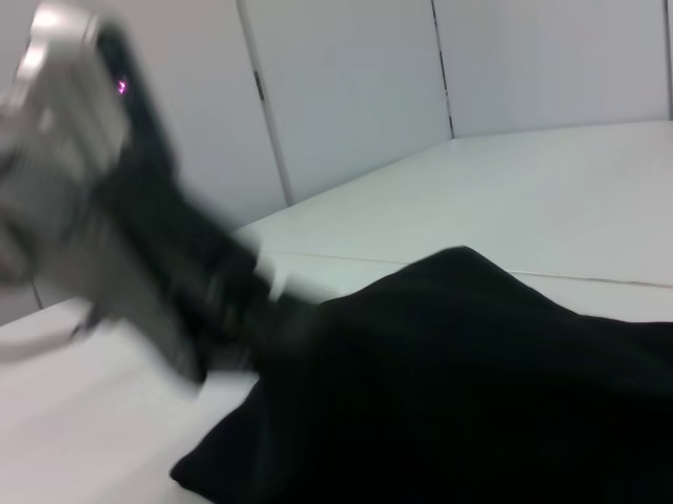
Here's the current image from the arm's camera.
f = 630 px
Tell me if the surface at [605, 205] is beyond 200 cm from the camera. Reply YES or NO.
NO
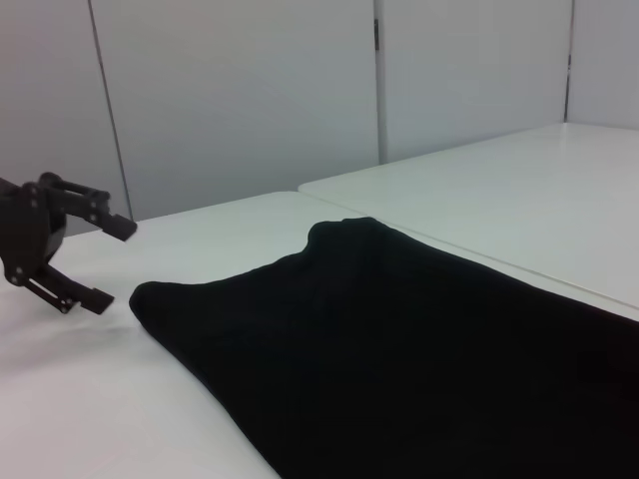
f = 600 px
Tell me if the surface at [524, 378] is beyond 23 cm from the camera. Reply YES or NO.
YES
